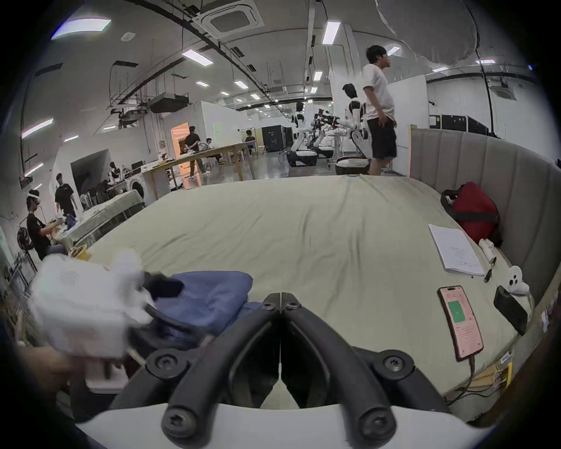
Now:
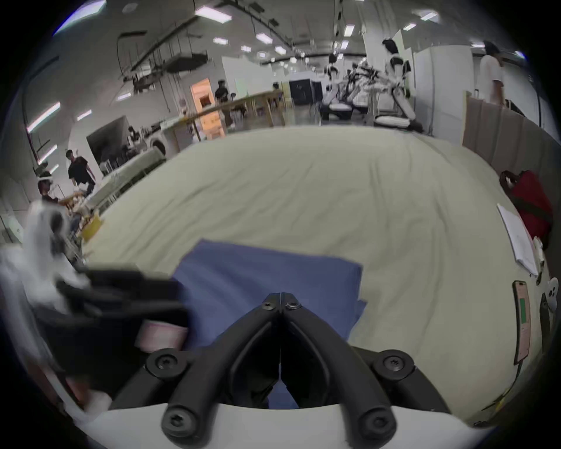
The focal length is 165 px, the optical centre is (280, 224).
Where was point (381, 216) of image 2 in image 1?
[298, 255]
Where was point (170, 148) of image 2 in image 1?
[148, 192]
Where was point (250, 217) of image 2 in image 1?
[208, 260]
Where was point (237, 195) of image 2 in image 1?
[201, 244]
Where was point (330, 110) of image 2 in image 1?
[296, 157]
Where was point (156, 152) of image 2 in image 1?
[135, 194]
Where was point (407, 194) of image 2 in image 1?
[327, 235]
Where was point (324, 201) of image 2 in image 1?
[259, 247]
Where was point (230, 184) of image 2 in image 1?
[197, 234]
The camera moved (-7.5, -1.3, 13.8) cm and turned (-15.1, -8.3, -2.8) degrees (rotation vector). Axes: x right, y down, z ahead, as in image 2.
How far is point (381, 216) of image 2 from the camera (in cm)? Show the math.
Match in image 1: (298, 255)
Lens distortion: too large to triangulate
Depth by eye ≈ 25.2 cm
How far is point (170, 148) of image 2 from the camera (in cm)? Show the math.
Match in image 1: (148, 192)
Lens distortion: too large to triangulate
Depth by eye ≈ 208.0 cm
